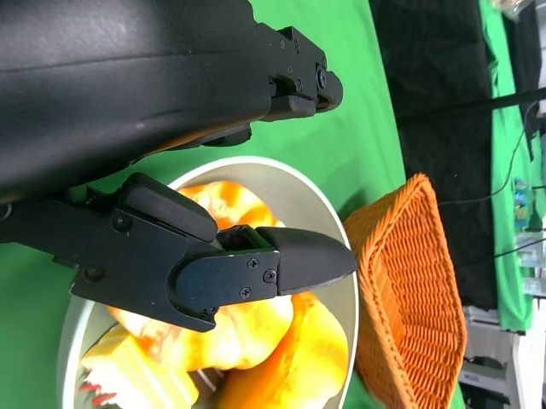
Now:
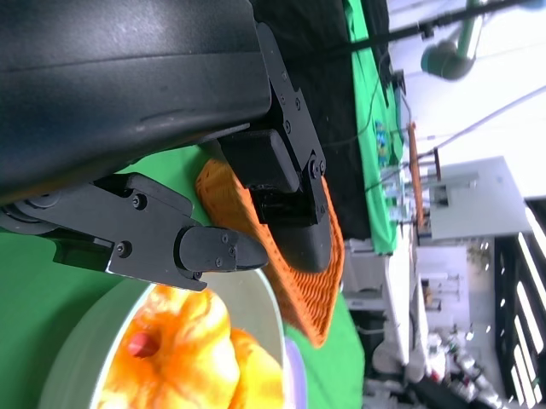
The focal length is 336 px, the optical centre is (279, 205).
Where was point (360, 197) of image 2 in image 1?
[488, 262]
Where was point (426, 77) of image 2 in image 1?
out of view
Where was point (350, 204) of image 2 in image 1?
[474, 267]
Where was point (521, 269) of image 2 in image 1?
out of view
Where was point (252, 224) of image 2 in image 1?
[371, 317]
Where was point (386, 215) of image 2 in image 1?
[520, 286]
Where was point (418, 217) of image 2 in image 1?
out of view
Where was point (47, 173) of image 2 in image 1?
on the gripper
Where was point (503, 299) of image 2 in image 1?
out of view
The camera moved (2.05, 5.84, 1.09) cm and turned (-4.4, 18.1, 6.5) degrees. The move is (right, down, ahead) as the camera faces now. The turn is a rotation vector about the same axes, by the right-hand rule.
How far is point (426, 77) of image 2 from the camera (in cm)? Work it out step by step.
Match in image 1: out of view, so can't triangulate
Depth by eye ≈ 197.0 cm
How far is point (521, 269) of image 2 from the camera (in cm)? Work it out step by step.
Match in image 1: out of view, so can't triangulate
Depth by eye ≈ 506.4 cm
